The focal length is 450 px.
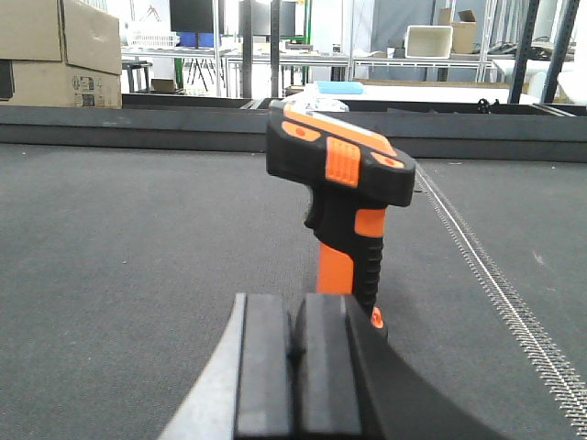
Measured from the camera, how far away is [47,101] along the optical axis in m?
0.914

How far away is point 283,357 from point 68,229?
533mm

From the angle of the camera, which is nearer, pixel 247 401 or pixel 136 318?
pixel 247 401

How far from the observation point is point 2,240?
0.521 meters

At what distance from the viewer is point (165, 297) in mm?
416

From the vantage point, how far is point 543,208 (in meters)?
0.647

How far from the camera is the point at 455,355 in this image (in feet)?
1.146

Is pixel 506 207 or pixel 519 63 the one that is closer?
pixel 506 207

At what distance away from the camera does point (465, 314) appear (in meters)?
0.400

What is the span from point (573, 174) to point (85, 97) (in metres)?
0.969

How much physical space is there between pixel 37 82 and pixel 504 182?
2.918 ft

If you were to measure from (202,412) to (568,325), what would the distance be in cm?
40.4

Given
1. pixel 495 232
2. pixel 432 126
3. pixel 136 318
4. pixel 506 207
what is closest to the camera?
pixel 136 318

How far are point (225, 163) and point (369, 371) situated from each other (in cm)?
76.8

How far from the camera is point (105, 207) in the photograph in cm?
61.9

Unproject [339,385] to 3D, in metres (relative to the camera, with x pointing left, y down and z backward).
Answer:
(-0.008, 0.032, -0.081)

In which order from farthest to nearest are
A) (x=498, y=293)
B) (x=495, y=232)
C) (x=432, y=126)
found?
(x=432, y=126) > (x=495, y=232) > (x=498, y=293)

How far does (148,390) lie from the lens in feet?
1.013

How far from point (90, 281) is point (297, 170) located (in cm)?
28.0

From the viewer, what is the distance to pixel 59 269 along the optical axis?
1.520 ft

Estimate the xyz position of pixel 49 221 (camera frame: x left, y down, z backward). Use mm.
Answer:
(305, 19, -573)

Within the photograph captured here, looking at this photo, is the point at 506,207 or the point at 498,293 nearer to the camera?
the point at 498,293

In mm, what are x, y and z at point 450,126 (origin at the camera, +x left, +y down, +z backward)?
(-299, -154, -869)
